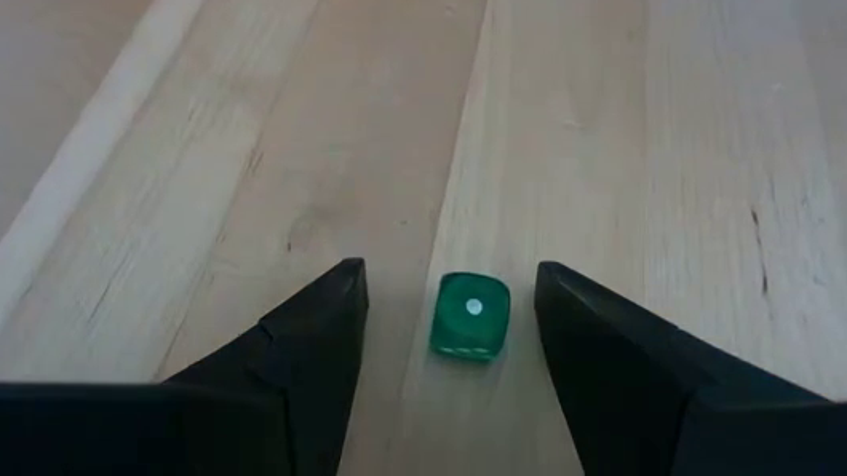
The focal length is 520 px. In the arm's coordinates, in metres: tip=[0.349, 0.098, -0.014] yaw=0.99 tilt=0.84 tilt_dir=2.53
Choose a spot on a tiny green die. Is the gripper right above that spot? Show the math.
Tiny green die: at (469, 318)
Spot straight below the gripper: (445, 282)
Error right in the image ≈ 0.003 m
Error up in the image ≈ -0.009 m
Image right, in the arm's axes = (cos(yaw), sin(yaw)) = (cos(0.99), sin(0.99)) = (0.549, 0.836)
Image up, in the arm's axes = (-sin(yaw), cos(yaw)) = (-0.836, 0.549)
Move = error right · image right + error up · image up = 0.003 · (0.549, 0.836) + (-0.009) · (-0.836, 0.549) = (0.009, -0.002) m
Goal = tip + move = (0.349, 0.098) + (0.009, -0.002) = (0.358, 0.096) m
Distance to move = √(0.009² + (-0.002)²) = 0.009 m
Lined up (within 0.02 m)? 0.009 < 0.02, so yes
